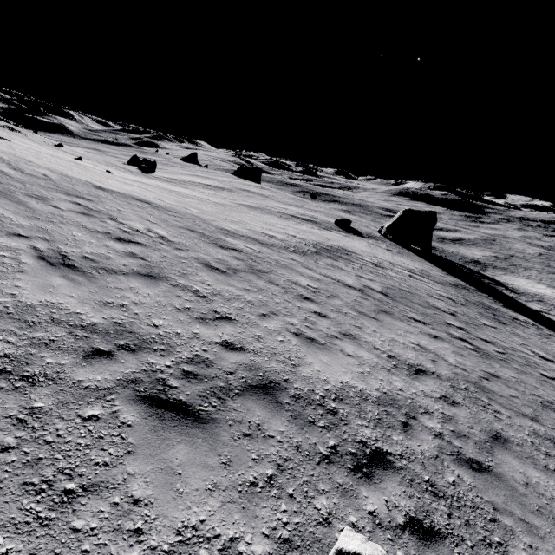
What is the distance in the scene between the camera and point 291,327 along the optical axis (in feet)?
25.4

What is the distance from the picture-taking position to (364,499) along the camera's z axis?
4047 mm

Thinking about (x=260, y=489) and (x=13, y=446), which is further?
(x=260, y=489)

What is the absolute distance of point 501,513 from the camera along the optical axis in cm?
471

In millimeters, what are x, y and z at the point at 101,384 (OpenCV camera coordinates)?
(-2479, 1505, 3898)

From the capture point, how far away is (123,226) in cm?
945

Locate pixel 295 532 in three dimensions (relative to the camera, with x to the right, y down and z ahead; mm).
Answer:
(211, 3032, 3295)

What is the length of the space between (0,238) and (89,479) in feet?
18.7

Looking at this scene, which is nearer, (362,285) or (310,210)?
(362,285)

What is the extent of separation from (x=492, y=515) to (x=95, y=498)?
595 cm

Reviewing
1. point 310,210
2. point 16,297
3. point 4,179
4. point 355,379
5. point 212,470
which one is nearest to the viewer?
point 212,470

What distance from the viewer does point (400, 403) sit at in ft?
20.9

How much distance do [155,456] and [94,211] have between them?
9252 millimetres

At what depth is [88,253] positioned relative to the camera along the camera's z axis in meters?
6.89

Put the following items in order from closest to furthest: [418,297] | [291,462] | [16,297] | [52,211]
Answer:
[291,462] → [16,297] → [52,211] → [418,297]

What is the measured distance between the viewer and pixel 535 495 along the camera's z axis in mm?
5387

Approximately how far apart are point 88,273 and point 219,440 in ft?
15.2

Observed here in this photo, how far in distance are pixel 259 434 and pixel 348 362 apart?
354 centimetres

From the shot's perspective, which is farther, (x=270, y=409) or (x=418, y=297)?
(x=418, y=297)

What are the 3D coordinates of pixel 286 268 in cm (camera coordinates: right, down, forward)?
(41, -41, 1238)

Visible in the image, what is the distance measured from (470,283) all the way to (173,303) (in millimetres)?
34982

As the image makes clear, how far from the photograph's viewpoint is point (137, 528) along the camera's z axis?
8.96 feet

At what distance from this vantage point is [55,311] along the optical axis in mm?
4668
